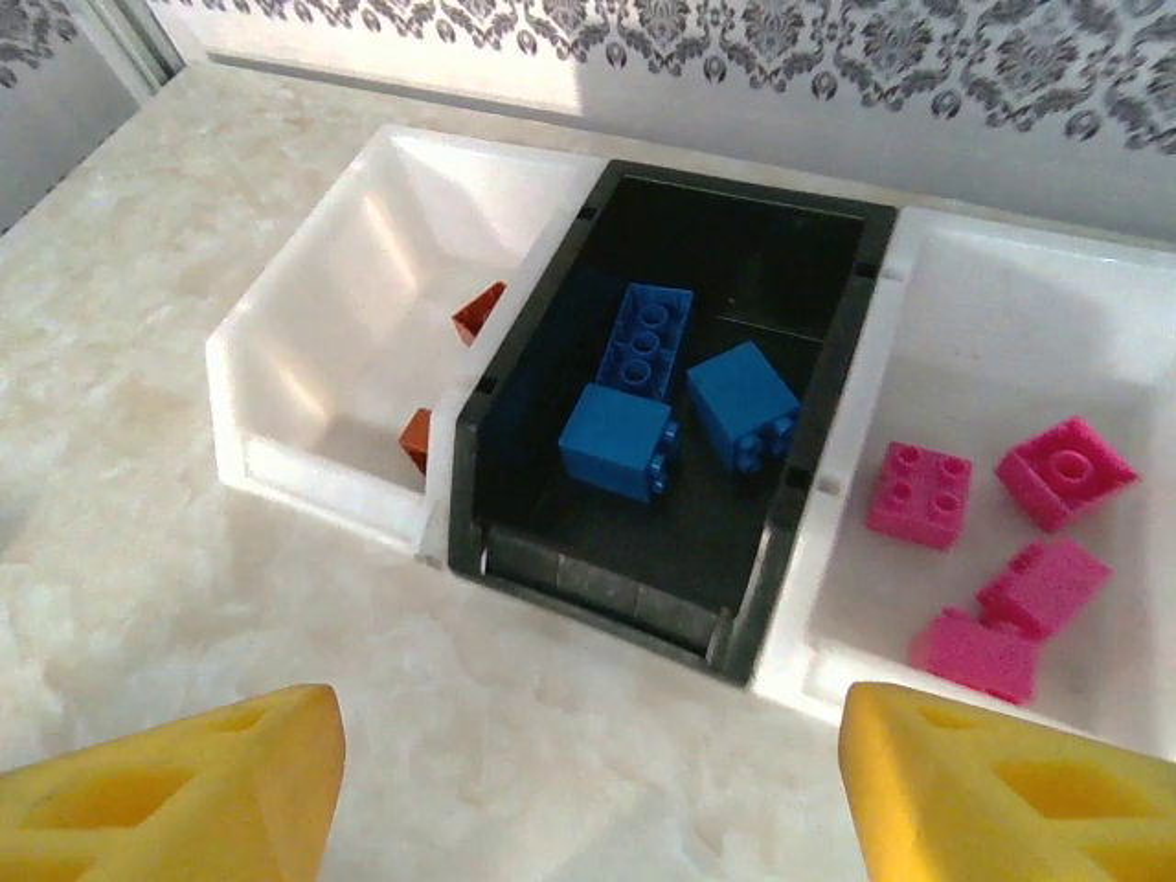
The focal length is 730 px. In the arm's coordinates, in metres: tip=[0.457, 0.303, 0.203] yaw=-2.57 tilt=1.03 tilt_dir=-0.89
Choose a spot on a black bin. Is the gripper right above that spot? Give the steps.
Black bin: pixel (607, 587)
Where the gripper would land: (681, 836)
Gap right in the picture ≈ -0.019 m
Gap up in the picture ≈ 0.076 m
Picture right, in the arm's axes = (cos(yaw), sin(yaw)) = (cos(-2.57), sin(-2.57)) = (-0.841, -0.541)
Picture up, in the arm's axes = (-sin(yaw), cos(yaw)) = (0.541, -0.841)
Move = gap right × picture right + gap up × picture up = -0.019 × (-0.841, -0.541) + 0.076 × (0.541, -0.841) = (0.057, -0.054) m
Goal = tip + move = (0.457, 0.303) + (0.057, -0.054) = (0.514, 0.249) m
Distance to move = √(0.057² + (-0.054)²) = 0.079 m
Lined up (within 0.02 m)? 0.079 ≥ 0.02, so no
